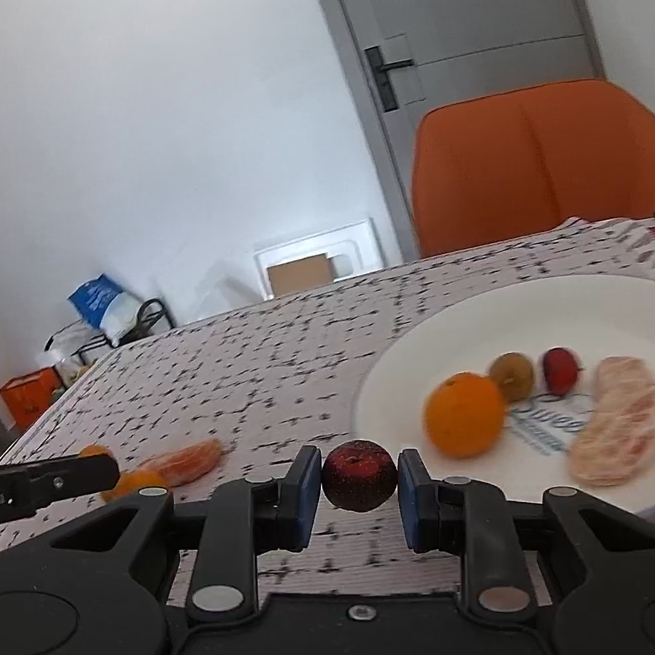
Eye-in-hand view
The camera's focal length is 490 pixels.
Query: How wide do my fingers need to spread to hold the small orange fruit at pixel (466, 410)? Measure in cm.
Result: 4.1 cm
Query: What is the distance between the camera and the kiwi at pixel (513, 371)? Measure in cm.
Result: 24.9 cm
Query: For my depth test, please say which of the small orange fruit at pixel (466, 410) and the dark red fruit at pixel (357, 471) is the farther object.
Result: the small orange fruit
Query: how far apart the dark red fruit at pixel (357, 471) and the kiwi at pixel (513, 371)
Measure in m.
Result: 0.151 m
